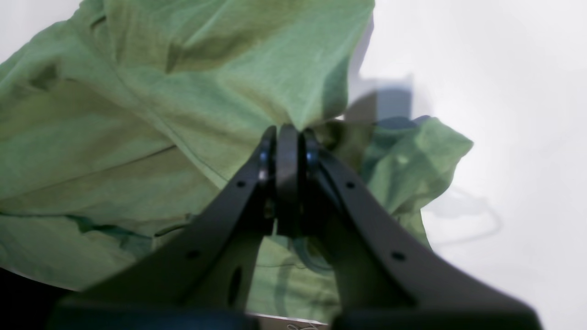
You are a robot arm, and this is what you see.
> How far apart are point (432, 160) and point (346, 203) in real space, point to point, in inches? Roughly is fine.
A straight line from point (432, 160) to point (346, 203) would be 4in long.
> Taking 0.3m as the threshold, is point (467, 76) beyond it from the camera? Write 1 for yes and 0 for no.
0
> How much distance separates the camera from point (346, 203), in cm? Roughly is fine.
The camera sees point (346, 203) at a depth of 7cm.
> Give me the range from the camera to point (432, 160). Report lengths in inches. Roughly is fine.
In this image, the depth of point (432, 160) is roughly 6in.
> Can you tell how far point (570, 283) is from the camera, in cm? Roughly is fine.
The distance between the lens and point (570, 283) is 18cm.
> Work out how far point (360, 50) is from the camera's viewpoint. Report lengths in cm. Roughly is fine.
Looking through the camera, point (360, 50) is about 15cm away.
